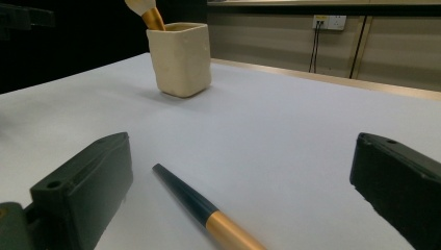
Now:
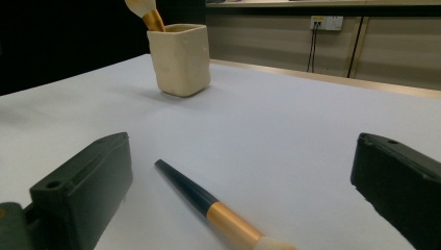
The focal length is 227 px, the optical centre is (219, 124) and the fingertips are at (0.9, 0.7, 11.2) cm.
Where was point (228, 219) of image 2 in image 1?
[228, 230]
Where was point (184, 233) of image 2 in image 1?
[181, 243]
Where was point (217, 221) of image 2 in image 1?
[217, 232]
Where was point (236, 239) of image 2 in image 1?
out of view
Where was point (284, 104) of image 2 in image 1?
[286, 106]
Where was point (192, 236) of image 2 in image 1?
[190, 247]
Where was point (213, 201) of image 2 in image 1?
[213, 210]
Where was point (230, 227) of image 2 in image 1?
[230, 239]
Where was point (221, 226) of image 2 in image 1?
[220, 237]
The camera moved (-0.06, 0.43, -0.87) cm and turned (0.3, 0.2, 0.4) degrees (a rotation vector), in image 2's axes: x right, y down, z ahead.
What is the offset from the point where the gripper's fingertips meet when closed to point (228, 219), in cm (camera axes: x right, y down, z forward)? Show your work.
In image 1: (228, 230)
Lens distortion: small
Corrected for the turn = (228, 230) rotated by (-0.3, -0.2, -0.4) degrees = (228, 231)
Shift in y = 231 - 219 = 12 px
Pixels from centre = 231 - 124 = 107 px
Depth = (focal length · move down - pixels from centre · move ahead) / shift = (227 · 0.43 - 107 · (-0.87)) / 12 = (97.61 - (-93.09)) / 12 = 190.7 / 12 = 15.9 cm
Right of the camera = (x - centre x) · depth / focal length = (228 - 219) · 15.9 / 227 = 0.6 cm
Down from the camera = (y - centre y) · depth / focal length = (219 - 124) · 15.9 / 227 = 6.7 cm
Offset = (right, down, depth) - fingertips = (0.6, 6.7, 15.9) - (0.9, 0.7, 11.2) = (-0.3, 6.0, 4.7) cm
If I closed now, would that point be between the fingertips? no
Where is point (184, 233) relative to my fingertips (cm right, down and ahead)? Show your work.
In image 1: (181, 243)
Lens distortion: small
Corrected for the turn = (181, 243) rotated by (-0.3, -0.2, -0.4) degrees = (181, 245)
Shift in y = 245 - 233 = 12 px
Pixels from centre = 245 - 124 = 121 px
Depth = (focal length · move down - pixels from centre · move ahead) / shift = (227 · 0.43 - 121 · (-0.87)) / 12 = (97.61 - (-105.27)) / 12 = 202.88 / 12 = 16.9 cm
Right of the camera = (x - centre x) · depth / focal length = (184 - 219) · 16.9 / 227 = -2.6 cm
Down from the camera = (y - centre y) · depth / focal length = (233 - 124) · 16.9 / 227 = 8.1 cm
Offset = (right, down, depth) - fingertips = (-2.6, 8.1, 16.9) - (0.9, 0.7, 11.2) = (-3.5, 7.4, 5.7) cm
If I closed now, would that point be between the fingertips? no
